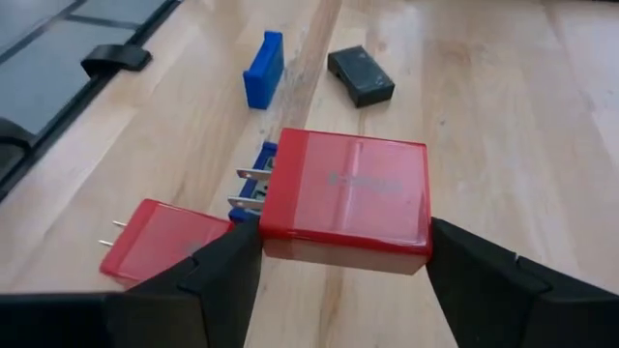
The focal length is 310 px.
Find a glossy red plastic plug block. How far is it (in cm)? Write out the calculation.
Location: (344, 217)
Endpoints: (268, 191), (430, 210)
Apparent size = √((430 - 268)² + (210 - 191)²) = 163 px
Real size ≈ 5.3 cm
Distance = focal length · real size / apparent size = 310 · 5.3 / 163 = 10.1 cm
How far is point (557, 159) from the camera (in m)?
0.235
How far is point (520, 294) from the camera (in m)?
0.061
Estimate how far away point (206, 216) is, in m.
0.174
